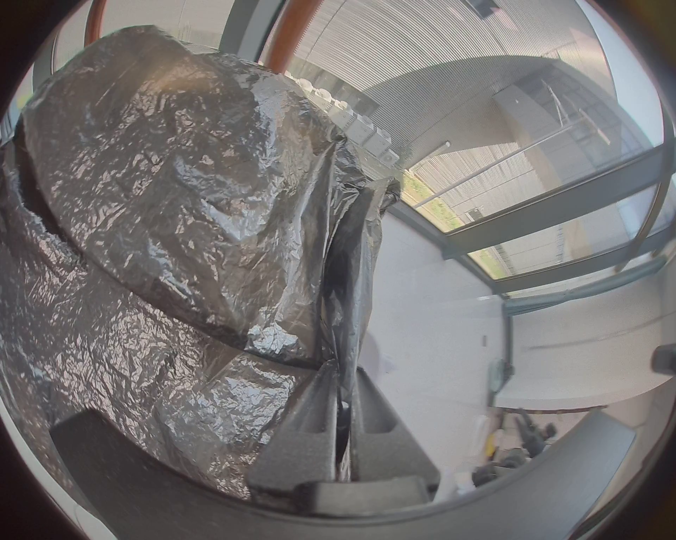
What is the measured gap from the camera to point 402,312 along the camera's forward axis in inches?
33.30

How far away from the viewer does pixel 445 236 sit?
47.92 inches

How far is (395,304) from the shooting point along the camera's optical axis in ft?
2.716

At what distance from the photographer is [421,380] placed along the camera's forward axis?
0.821m

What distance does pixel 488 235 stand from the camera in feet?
3.219

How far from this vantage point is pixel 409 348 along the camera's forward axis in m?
0.822

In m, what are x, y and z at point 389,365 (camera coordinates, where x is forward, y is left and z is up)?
(0.729, -0.226, -0.415)

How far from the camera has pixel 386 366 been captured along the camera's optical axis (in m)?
0.717

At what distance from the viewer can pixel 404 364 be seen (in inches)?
30.60

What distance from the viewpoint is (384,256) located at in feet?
2.855
